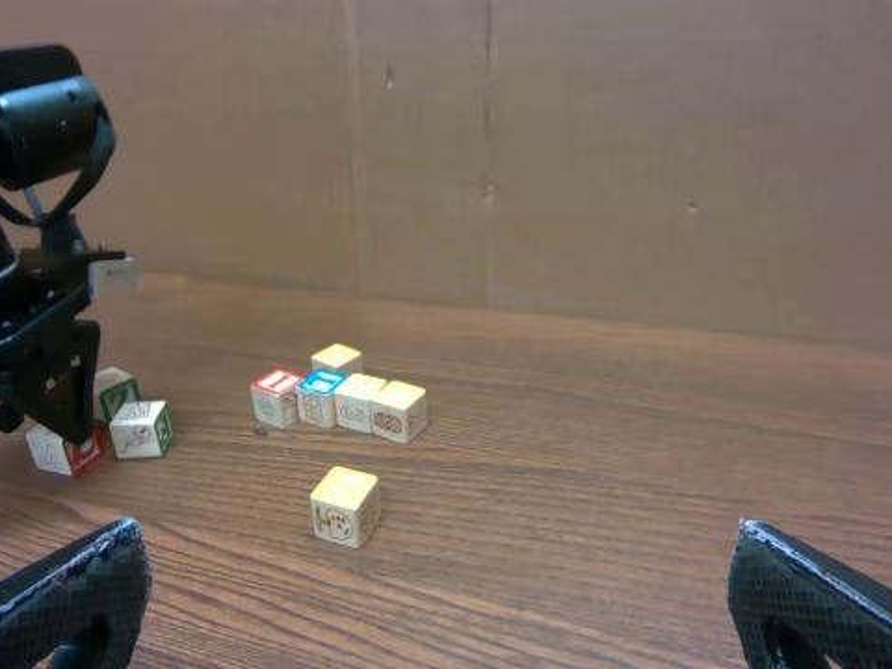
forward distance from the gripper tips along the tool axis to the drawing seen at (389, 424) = 29 centimeters
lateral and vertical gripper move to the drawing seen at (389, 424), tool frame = 3 centimeters left / 17 centimeters down
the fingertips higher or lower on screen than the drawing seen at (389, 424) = lower
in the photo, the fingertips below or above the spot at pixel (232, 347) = below
